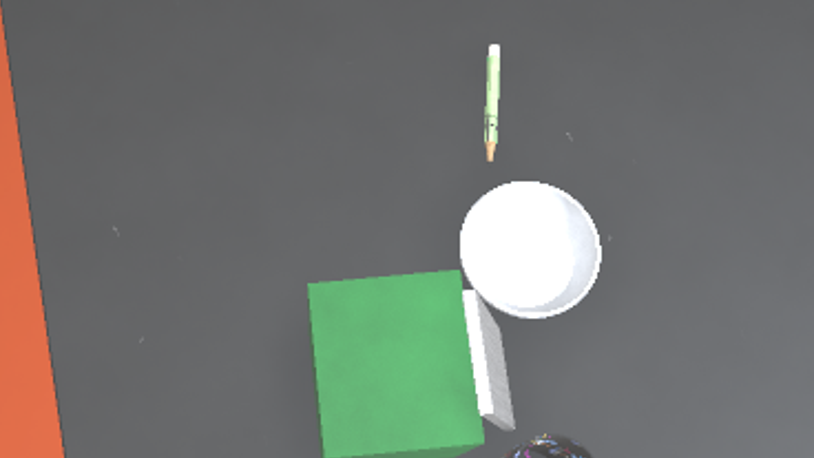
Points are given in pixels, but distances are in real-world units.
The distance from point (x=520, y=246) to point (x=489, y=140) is 0.078 m.
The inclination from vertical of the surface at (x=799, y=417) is 90°.
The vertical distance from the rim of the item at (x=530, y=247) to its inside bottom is 0.023 m.
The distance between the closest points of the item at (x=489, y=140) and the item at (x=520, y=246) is 0.026 m.
